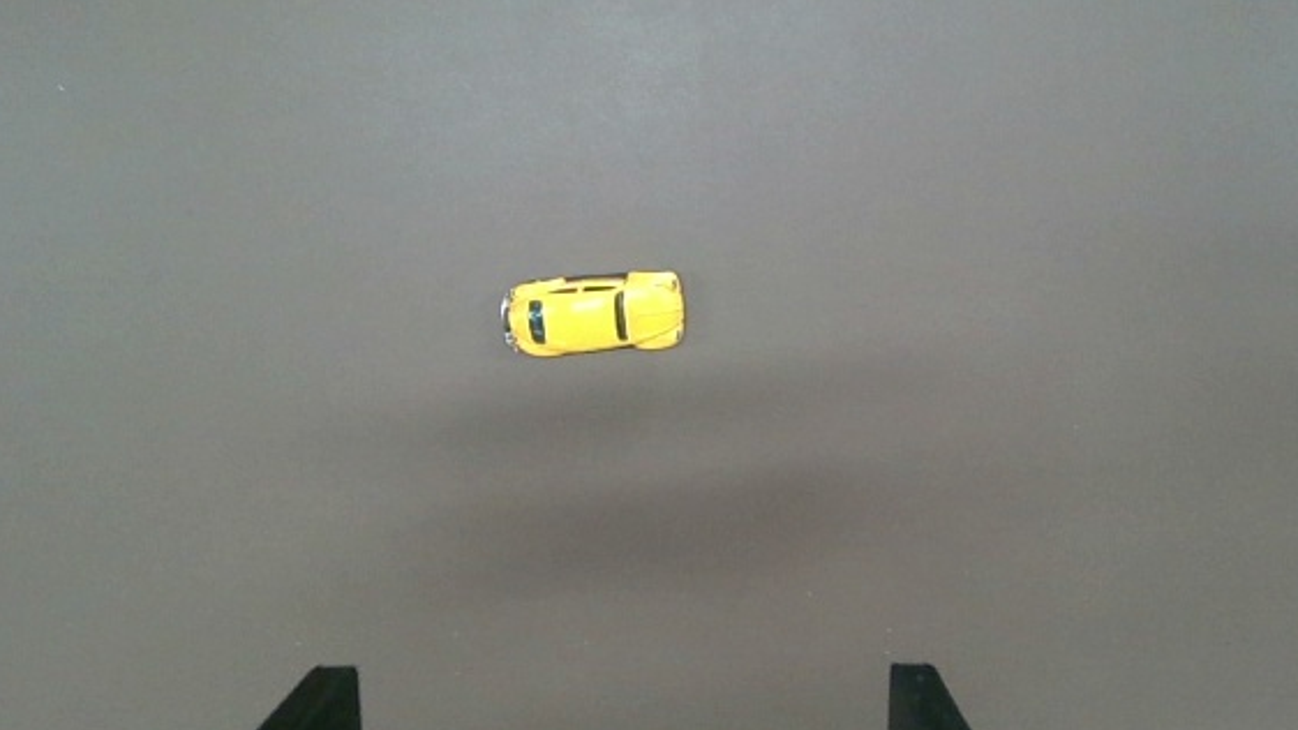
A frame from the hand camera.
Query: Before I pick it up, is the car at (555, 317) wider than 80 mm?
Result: No
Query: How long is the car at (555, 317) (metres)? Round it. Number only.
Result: 0.11
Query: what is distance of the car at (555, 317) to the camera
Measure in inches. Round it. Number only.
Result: 21
